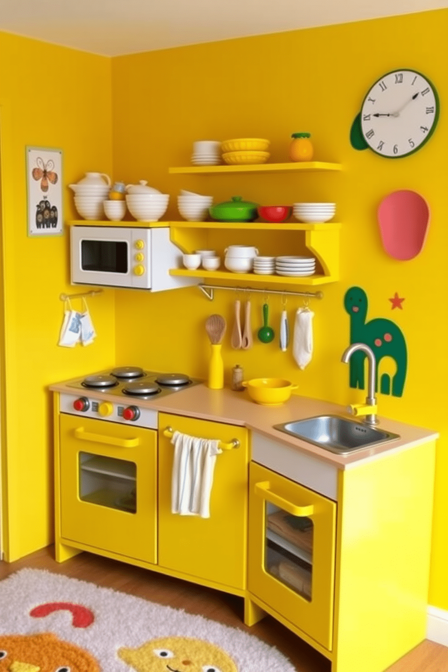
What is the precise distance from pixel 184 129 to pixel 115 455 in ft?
4.83

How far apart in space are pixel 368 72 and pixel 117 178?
137 centimetres

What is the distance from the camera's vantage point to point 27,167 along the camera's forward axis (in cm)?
340

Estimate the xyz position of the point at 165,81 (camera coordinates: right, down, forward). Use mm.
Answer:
(-262, -1152, 3570)

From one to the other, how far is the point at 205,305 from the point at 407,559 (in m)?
1.42

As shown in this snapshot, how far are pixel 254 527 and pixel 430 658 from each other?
797 mm

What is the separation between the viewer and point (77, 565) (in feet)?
11.7

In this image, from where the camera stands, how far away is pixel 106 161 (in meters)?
3.79

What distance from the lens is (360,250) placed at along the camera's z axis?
308cm

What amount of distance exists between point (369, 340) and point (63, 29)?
1775 millimetres

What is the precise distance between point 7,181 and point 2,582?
170 centimetres

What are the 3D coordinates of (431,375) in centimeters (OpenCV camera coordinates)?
(77, 15, 293)

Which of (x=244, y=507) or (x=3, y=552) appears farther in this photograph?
(x=3, y=552)

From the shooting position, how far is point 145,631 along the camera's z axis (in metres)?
3.00

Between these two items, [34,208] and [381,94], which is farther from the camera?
[34,208]

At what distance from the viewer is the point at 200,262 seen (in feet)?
11.1

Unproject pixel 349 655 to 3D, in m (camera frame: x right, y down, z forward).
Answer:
(0.43, 1.08, 2.68)

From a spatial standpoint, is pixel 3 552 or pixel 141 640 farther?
pixel 3 552

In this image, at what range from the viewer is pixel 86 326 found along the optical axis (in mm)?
3748

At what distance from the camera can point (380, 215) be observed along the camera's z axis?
9.79ft

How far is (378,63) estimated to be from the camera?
9.67 feet
